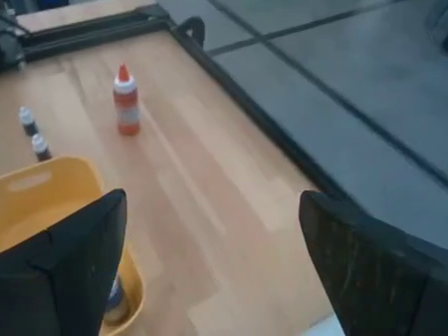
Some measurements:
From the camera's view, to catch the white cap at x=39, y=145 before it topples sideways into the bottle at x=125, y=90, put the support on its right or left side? right
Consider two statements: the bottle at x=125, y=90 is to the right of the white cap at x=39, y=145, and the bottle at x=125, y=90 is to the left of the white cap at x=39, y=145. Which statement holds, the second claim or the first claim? the first claim
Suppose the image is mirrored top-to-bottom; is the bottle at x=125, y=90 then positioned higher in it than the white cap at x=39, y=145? no
